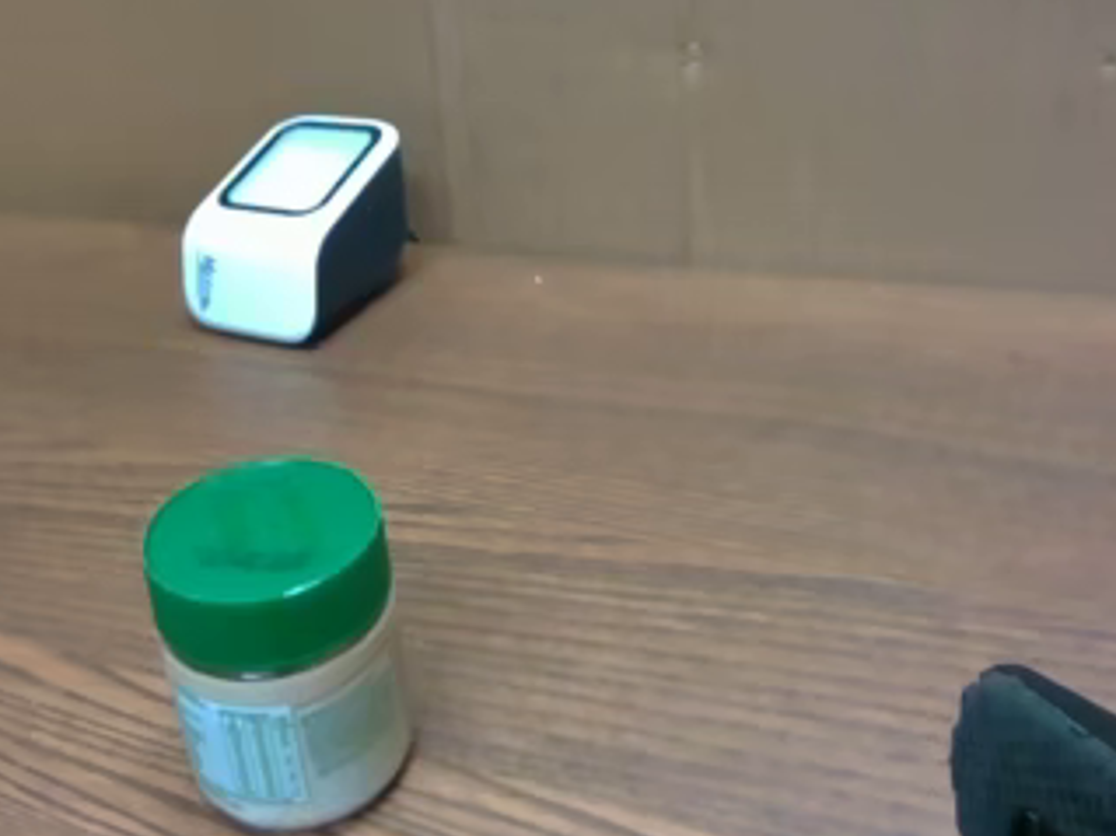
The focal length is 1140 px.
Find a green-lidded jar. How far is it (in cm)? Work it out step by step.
Location: (264, 540)
Opposite edges: (250, 462), (311, 824)
Span in the image = √((311 - 250)² + (824 - 462)²) = 367 px
True span ≈ 10.1 cm
Distance from the camera = focal length × true span / span in the image = 1140 × 10.1 / 367 = 31.4 cm
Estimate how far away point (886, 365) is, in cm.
51.9
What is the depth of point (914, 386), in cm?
50.0
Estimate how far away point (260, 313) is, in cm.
60.0
